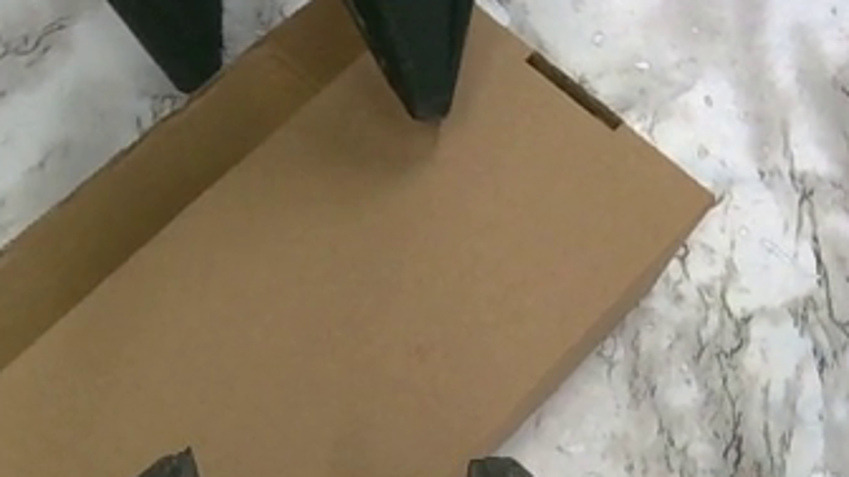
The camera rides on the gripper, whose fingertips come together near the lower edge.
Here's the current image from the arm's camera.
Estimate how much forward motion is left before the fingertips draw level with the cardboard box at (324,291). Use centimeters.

In the pointing direction, the distance still to close between the jaws and the cardboard box at (324,291) is 8.1 centimeters.

